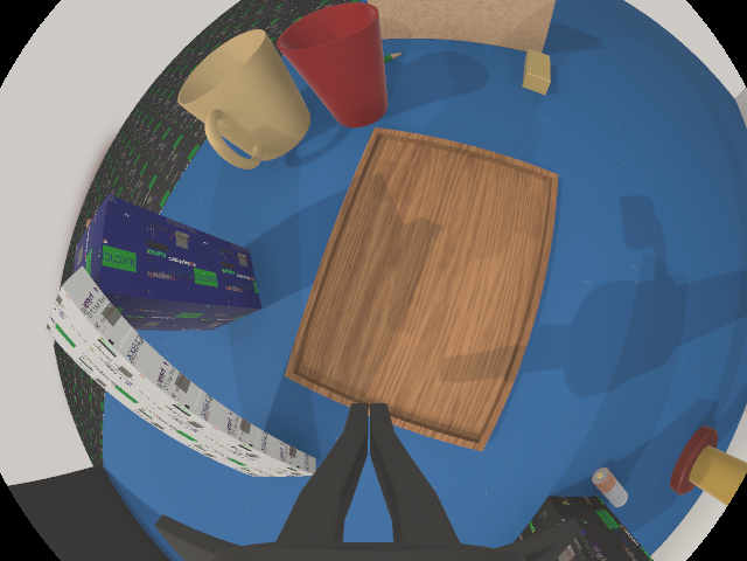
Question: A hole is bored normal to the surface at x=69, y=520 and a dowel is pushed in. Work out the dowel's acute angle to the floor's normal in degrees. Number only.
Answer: 90

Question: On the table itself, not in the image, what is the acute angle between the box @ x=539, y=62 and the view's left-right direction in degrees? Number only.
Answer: 68

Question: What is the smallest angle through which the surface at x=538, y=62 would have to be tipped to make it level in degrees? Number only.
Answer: 0

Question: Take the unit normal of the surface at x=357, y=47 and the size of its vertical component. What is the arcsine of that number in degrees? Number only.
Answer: 6

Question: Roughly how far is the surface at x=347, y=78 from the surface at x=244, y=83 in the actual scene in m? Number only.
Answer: 0.077

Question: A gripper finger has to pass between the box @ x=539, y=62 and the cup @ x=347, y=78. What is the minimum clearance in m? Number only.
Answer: 0.144

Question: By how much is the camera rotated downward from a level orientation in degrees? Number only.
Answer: 75

